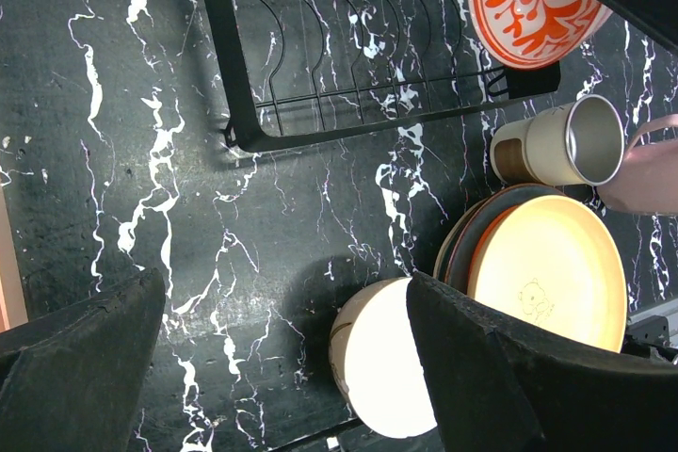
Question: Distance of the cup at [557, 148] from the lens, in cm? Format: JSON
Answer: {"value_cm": 33.8}

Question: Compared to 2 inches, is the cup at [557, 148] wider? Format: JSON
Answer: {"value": true}

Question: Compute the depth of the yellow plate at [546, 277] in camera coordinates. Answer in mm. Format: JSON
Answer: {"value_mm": 383}

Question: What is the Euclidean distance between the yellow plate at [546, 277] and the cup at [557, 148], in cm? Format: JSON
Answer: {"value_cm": 12.3}

